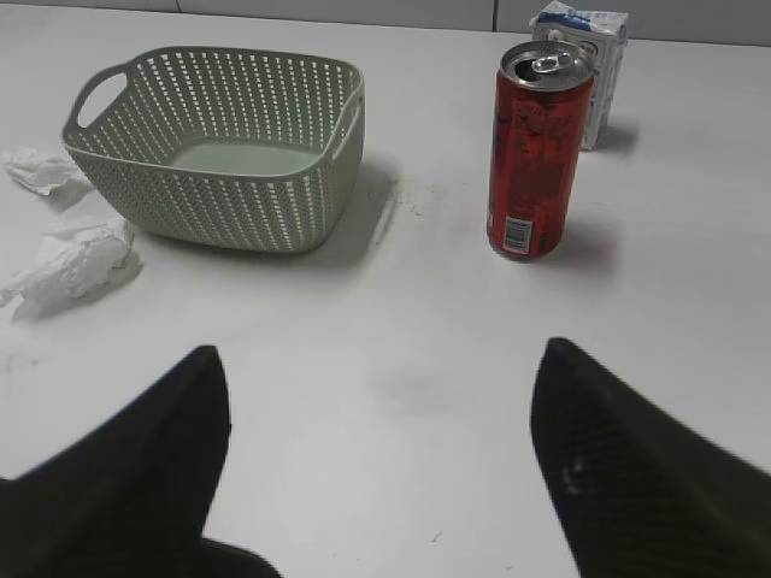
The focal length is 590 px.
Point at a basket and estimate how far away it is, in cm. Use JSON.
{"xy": [223, 147], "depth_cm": 54.2}
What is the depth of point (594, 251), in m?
0.429
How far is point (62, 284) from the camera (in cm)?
41.5
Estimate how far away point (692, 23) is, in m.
0.606
